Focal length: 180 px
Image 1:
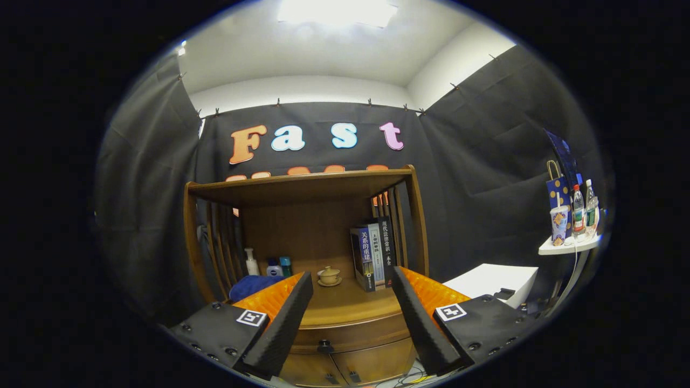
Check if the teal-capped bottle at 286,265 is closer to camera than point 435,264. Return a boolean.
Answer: True
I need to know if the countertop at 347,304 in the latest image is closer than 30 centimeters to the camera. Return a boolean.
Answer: False
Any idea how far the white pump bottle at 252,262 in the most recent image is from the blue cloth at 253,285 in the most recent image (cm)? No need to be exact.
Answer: 14
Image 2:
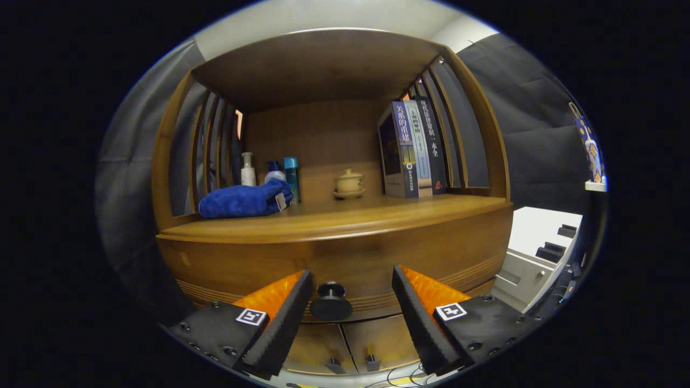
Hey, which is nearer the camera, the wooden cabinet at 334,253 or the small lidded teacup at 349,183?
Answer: wooden cabinet
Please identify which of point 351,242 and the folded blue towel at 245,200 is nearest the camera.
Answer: point 351,242
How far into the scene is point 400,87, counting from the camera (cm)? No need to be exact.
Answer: 45
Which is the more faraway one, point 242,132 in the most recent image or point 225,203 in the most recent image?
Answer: point 242,132 in the most recent image
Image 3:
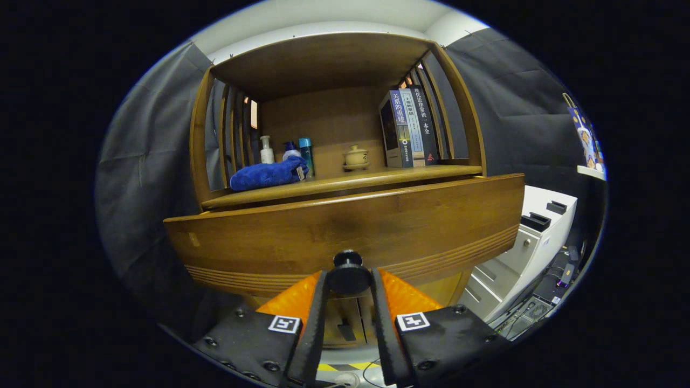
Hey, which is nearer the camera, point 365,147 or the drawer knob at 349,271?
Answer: drawer knob at 349,271
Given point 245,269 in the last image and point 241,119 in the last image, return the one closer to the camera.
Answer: point 245,269 in the last image
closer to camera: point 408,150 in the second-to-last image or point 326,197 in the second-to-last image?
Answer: point 408,150 in the second-to-last image
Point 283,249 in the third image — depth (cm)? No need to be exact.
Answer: 15
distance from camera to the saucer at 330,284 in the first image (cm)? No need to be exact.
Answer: 61
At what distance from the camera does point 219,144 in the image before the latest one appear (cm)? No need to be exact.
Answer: 36
